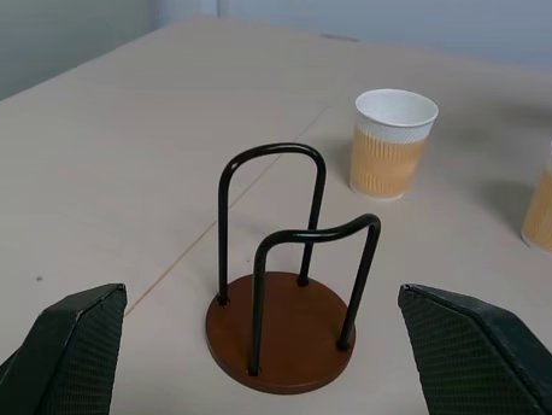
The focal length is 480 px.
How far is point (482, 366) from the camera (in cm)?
7.3
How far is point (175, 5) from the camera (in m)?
0.964
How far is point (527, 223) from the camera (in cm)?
38.1
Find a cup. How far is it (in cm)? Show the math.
Pixel: (379, 164)
Endpoints: (390, 198), (398, 90)
Span in the image = √((398 − 390)² + (198 − 90)²) = 108 px
True span ≈ 9.6 cm
Distance from the camera = focal length × true span / span in the image = 480 × 9.6 / 108 = 42.7 cm
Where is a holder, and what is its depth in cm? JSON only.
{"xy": [238, 329], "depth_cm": 31.5}
